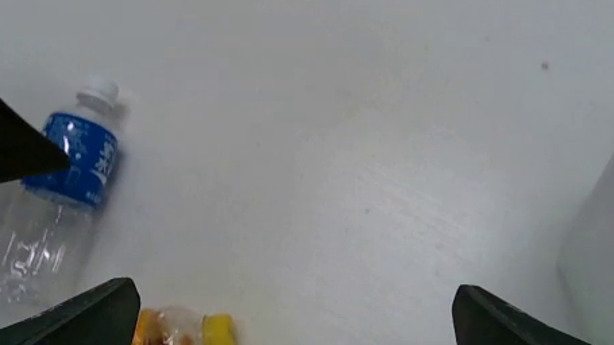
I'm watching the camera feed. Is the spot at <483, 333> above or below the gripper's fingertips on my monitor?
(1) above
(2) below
2
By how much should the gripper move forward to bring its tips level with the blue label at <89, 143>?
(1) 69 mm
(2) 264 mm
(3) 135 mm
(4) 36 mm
2
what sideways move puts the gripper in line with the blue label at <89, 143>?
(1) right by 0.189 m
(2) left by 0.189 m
2
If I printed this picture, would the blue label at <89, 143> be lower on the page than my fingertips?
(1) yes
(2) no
2
